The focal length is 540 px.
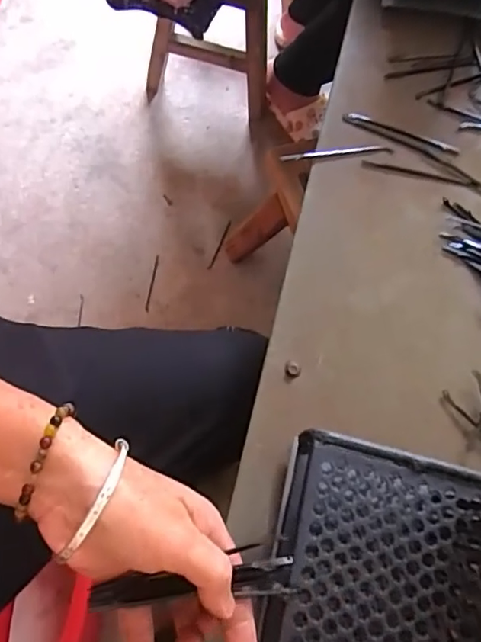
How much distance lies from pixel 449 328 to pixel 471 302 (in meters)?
0.03

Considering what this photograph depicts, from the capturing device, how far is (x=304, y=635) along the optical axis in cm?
33.2

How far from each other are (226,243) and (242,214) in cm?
7.1

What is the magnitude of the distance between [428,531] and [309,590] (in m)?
0.08

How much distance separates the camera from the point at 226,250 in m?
1.05

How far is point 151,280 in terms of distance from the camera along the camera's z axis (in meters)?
1.00

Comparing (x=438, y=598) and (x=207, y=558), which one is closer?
(x=207, y=558)

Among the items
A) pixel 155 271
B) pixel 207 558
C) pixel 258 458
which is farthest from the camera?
pixel 155 271

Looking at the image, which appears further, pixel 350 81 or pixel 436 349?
pixel 350 81

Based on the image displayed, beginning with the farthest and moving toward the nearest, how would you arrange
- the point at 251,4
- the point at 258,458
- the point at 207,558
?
the point at 251,4 > the point at 258,458 > the point at 207,558

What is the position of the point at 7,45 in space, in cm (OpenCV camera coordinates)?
(-54.1, -64.2, 115.2)

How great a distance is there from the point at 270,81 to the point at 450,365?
82.1 centimetres

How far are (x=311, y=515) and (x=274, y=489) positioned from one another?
0.08 metres

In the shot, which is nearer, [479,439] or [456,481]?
[456,481]

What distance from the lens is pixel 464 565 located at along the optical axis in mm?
354

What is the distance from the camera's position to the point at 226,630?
0.31 m

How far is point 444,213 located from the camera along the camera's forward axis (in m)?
0.50

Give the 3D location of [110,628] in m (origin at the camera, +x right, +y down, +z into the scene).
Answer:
(-0.205, 0.464, 0.891)

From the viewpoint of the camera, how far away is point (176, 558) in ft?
0.92

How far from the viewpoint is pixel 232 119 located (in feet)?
3.75

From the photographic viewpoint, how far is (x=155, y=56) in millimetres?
1037

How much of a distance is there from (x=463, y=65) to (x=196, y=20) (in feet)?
1.46

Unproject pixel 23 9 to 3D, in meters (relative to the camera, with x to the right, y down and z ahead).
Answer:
(-0.529, -0.761, 1.201)
